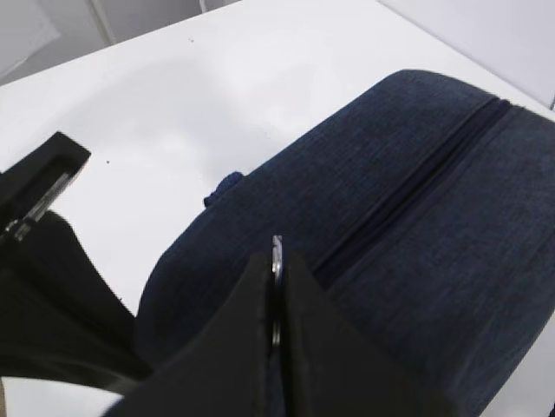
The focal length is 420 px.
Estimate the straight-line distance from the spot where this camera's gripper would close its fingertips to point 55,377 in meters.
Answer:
0.104

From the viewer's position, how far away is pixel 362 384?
0.205 ft

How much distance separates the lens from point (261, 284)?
0.318 feet

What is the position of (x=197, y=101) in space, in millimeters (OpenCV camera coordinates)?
(-109, -122, 566)

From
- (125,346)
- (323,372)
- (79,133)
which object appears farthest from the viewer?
(79,133)

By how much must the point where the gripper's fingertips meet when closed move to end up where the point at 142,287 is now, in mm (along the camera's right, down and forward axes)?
(-123, 60, 267)

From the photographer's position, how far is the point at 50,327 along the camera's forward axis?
151 mm

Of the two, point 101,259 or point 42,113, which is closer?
point 101,259

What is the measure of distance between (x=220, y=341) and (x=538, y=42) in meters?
0.506

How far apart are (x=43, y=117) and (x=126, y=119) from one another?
0.415 ft

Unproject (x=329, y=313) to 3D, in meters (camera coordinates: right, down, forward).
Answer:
(0.010, 0.024, 0.086)

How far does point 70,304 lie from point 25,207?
4.1 cm

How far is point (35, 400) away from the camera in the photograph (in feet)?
1.095

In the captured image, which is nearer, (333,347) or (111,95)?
(333,347)

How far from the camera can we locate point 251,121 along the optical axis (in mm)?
524

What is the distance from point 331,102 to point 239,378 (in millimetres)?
488

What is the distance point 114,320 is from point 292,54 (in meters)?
0.514

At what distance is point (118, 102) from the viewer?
58.8cm

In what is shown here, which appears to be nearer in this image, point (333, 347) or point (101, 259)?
point (333, 347)

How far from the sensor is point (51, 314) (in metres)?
0.151

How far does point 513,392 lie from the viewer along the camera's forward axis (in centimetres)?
29.5

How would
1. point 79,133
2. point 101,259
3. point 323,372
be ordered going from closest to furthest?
point 323,372, point 101,259, point 79,133

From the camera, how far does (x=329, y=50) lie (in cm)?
60.3

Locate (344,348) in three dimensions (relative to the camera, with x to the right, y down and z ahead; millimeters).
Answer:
(11, 27, 74)

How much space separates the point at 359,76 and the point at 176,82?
0.254 meters

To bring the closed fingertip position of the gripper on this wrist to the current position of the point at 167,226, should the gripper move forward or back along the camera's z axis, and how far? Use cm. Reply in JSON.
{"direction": "forward", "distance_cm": 31.1}

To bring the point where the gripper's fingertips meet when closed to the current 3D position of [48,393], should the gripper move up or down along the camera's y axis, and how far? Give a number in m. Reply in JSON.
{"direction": "down", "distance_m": 0.131}
